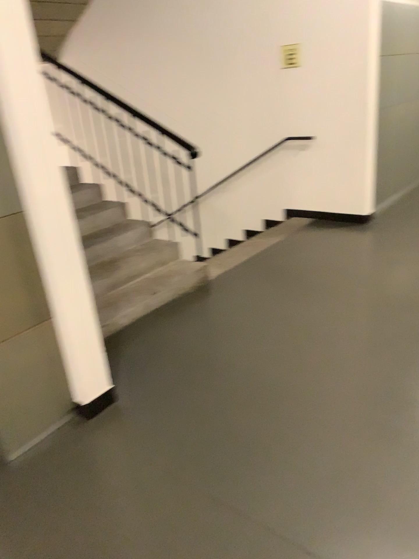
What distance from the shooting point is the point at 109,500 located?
1.85m

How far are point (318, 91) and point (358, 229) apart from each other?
1.46 m

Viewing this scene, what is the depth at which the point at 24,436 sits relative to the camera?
2.13 m

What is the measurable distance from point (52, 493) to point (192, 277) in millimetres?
2069

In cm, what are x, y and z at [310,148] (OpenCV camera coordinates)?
(109, -134, 496)

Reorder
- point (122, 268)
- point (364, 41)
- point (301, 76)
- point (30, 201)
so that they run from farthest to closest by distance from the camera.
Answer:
point (301, 76) > point (364, 41) > point (122, 268) > point (30, 201)

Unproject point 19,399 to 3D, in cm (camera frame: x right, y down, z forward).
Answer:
(-85, 57, 208)

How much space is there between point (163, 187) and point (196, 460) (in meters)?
2.59

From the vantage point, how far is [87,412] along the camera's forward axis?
2330mm

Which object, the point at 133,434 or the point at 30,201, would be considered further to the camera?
the point at 133,434

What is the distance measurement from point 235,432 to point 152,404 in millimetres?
491

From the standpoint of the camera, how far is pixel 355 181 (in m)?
4.80

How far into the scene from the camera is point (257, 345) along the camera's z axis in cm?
284

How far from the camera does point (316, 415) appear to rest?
2.19 meters

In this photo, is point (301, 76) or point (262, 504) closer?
point (262, 504)

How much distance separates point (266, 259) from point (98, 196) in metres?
1.63

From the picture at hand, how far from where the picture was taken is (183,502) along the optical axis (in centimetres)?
180

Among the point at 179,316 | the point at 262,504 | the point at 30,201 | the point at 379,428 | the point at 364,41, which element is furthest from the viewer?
the point at 364,41

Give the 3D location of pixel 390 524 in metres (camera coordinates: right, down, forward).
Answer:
(0.64, 0.88, 1.64)

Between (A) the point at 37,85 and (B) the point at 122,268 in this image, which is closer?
(A) the point at 37,85

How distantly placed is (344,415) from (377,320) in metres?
0.97

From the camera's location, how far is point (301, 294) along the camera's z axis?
11.3ft

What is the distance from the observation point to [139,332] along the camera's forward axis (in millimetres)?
3131
